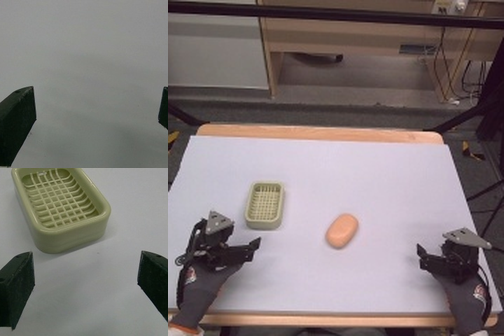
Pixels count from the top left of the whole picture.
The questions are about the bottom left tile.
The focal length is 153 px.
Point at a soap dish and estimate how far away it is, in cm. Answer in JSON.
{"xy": [59, 206], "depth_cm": 17.4}
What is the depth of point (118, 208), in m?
0.20
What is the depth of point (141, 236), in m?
0.18
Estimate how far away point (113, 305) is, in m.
0.14
